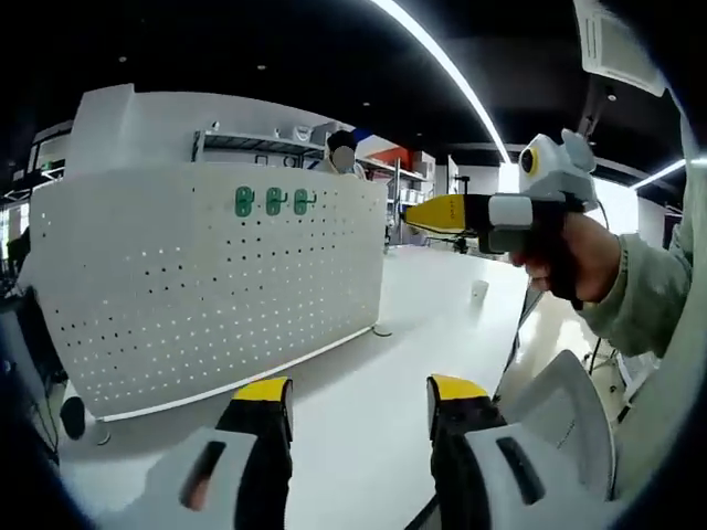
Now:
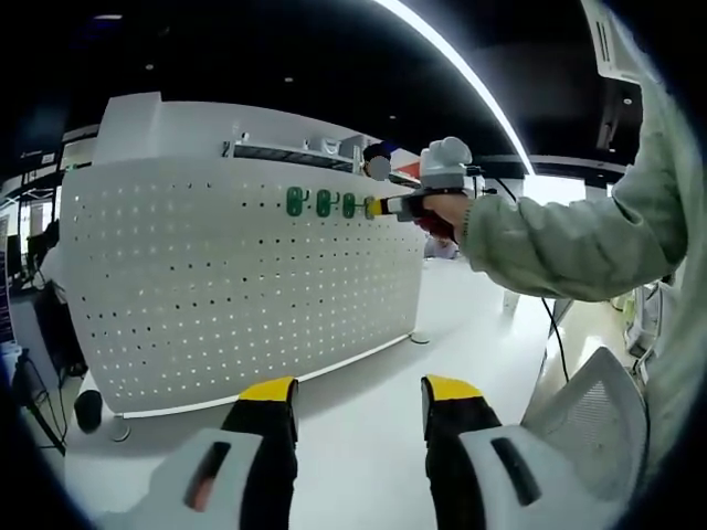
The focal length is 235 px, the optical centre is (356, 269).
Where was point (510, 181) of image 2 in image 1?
[486, 169]
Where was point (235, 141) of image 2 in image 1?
[206, 131]
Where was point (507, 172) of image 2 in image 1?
[482, 160]
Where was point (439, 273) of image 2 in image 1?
[406, 261]
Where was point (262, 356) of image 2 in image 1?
[235, 350]
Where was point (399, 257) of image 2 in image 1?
[364, 250]
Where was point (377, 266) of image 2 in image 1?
[342, 260]
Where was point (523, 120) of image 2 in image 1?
[500, 111]
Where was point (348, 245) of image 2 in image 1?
[313, 241]
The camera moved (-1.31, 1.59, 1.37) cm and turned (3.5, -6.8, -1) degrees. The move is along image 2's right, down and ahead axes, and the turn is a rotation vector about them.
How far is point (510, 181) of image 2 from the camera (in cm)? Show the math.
In image 1: (486, 169)
Lens distortion: too large to triangulate
Estimated depth ≈ 457.4 cm
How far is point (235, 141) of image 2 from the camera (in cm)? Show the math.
In image 1: (206, 131)
Lens distortion: too large to triangulate
Estimated depth ≈ 173.4 cm
